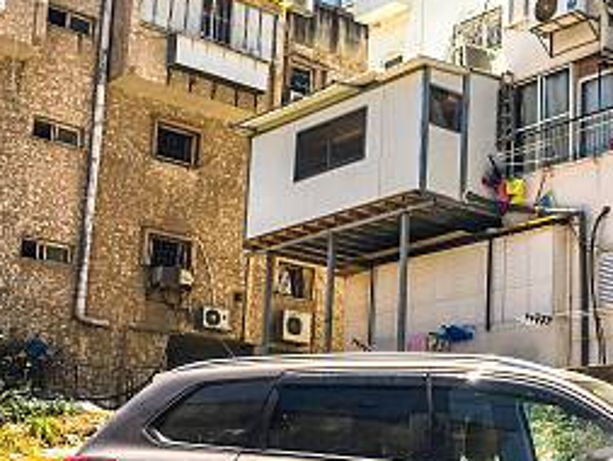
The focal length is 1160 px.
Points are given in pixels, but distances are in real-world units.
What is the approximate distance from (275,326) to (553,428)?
23883 mm

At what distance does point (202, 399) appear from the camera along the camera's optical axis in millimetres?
6268

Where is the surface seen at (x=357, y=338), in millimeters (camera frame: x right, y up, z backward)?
(1105, -2333, -24973)

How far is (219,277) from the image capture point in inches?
1172

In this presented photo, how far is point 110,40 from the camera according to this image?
1146 inches

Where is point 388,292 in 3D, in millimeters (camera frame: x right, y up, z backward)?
(1738, -1301, -24289)

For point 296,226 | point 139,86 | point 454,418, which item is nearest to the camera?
point 454,418

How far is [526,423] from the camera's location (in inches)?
214

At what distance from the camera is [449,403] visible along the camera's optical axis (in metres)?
5.61

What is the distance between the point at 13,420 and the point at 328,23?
1585 cm

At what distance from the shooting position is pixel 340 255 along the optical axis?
2560 centimetres

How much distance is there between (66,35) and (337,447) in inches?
956

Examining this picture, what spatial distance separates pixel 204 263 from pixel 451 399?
951 inches

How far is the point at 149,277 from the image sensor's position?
28.4 m

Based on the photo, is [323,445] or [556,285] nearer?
[323,445]

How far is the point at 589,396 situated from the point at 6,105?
78.3ft

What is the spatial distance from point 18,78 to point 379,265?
9.61 meters

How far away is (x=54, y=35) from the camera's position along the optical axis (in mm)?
28483

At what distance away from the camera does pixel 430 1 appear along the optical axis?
2596 cm

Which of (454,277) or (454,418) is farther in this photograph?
(454,277)

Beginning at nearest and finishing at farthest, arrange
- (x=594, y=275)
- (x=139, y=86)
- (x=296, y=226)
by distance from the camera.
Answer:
1. (x=594, y=275)
2. (x=296, y=226)
3. (x=139, y=86)

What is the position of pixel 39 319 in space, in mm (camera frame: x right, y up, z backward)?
(-5980, -2032, -27004)

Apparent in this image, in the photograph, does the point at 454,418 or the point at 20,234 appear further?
the point at 20,234
